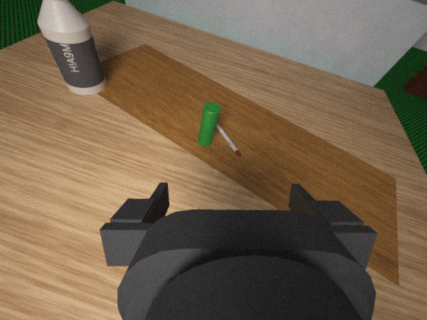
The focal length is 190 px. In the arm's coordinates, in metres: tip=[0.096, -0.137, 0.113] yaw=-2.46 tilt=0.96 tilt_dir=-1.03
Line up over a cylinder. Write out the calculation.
Cylinder: pixel (208, 123)
Spot straight below the gripper: (202, 241)
Gap right in the picture ≈ -0.005 m, ignoring height (the point only appears right of the landing spot because of the viewpoint)
Gap up in the picture ≈ 0.161 m
Picture right, in the arm's axes = (cos(yaw), sin(yaw)) = (cos(-2.46), sin(-2.46)) = (-0.777, -0.630)
Picture up, in the arm's axes = (-sin(yaw), cos(yaw)) = (0.630, -0.777)
Move = gap right * picture right + gap up * picture up = -0.005 * (-0.777, -0.630) + 0.161 * (0.630, -0.777) = (0.105, -0.122) m
Target = tip + move = (0.096, -0.137) + (0.105, -0.122) = (0.201, -0.259) m
Distance to move = sqrt(0.105^2 + (-0.122)^2) = 0.161 m
Lined up before moving (within 0.02 m)? 0.161 >= 0.02, so no
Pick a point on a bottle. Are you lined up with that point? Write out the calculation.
Bottle: pixel (72, 46)
Spot straight below the gripper: (202, 241)
Gap right in the picture ≈ -0.225 m
Gap up in the picture ≈ 0.254 m
Picture right, in the arm's axes = (cos(yaw), sin(yaw)) = (cos(-2.46), sin(-2.46)) = (-0.777, -0.630)
Picture up, in the arm's axes = (-sin(yaw), cos(yaw)) = (0.630, -0.777)
Move = gap right * picture right + gap up * picture up = -0.225 * (-0.777, -0.630) + 0.254 * (0.630, -0.777) = (0.335, -0.056) m
Target = tip + move = (0.096, -0.137) + (0.335, -0.056) = (0.431, -0.193) m
Distance to move = sqrt(0.335^2 + (-0.056)^2) = 0.340 m
Lined up (within 0.02 m)? 0.340 >= 0.02, so no
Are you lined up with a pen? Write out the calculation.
Pen: pixel (228, 140)
Spot straight below the gripper: (202, 241)
Gap right in the picture ≈ 0.041 m
Gap up in the picture ≈ 0.177 m
Picture right, in the arm's axes = (cos(yaw), sin(yaw)) = (cos(-2.46), sin(-2.46)) = (-0.777, -0.630)
Picture up, in the arm's axes = (-sin(yaw), cos(yaw)) = (0.630, -0.777)
Move = gap right * picture right + gap up * picture up = 0.041 * (-0.777, -0.630) + 0.177 * (0.630, -0.777) = (0.080, -0.163) m
Target = tip + move = (0.096, -0.137) + (0.080, -0.163) = (0.176, -0.300) m
Distance to move = sqrt(0.080^2 + (-0.163)^2) = 0.182 m
Lined up (within 0.02 m)? 0.182 >= 0.02, so no
